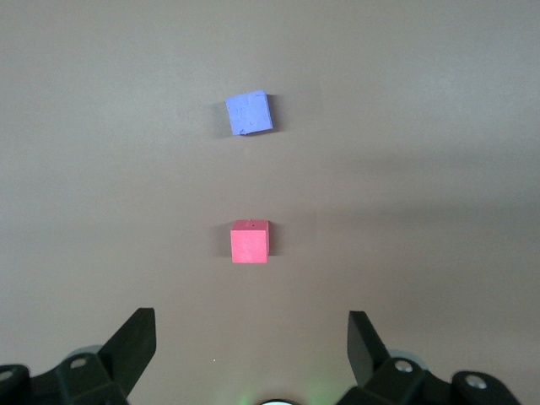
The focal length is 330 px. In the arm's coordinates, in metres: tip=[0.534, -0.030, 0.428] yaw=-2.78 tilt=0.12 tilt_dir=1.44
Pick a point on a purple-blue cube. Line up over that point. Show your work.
Purple-blue cube: pixel (248, 109)
Going straight down, the gripper lands at: (280, 194)
Gap right in the image ≈ -0.044 m
Gap up in the image ≈ 0.144 m
Image right, in the arm's axes = (cos(yaw), sin(yaw)) = (cos(-2.78), sin(-2.78)) = (-0.935, -0.354)
Image up, in the arm's axes = (-sin(yaw), cos(yaw)) = (0.354, -0.935)
Move = gap right × image right + gap up × image up = -0.044 × (-0.935, -0.354) + 0.144 × (0.354, -0.935) = (0.092, -0.119) m
Goal = tip + move = (0.534, -0.030) + (0.092, -0.119) = (0.626, -0.149) m
Length of the move = √(0.092² + (-0.119)²) = 0.150 m
Lined up before moving (within 0.02 m)? 0.150 ≥ 0.02, so no
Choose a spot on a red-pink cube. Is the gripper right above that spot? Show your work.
Red-pink cube: pixel (250, 242)
Going straight down, the gripper lands at: (280, 194)
Gap right in the image ≈ -0.050 m
Gap up in the image ≈ -0.073 m
Image right, in the arm's axes = (cos(yaw), sin(yaw)) = (cos(-2.78), sin(-2.78)) = (-0.935, -0.354)
Image up, in the arm's axes = (-sin(yaw), cos(yaw)) = (0.354, -0.935)
Move = gap right × image right + gap up × image up = -0.050 × (-0.935, -0.354) + (-0.073) × (0.354, -0.935) = (0.021, 0.086) m
Goal = tip + move = (0.534, -0.030) + (0.021, 0.086) = (0.555, 0.056) m
Length of the move = √(0.021² + 0.086²) = 0.089 m
Lined up (within 0.02 m)? 0.089 ≥ 0.02, so no
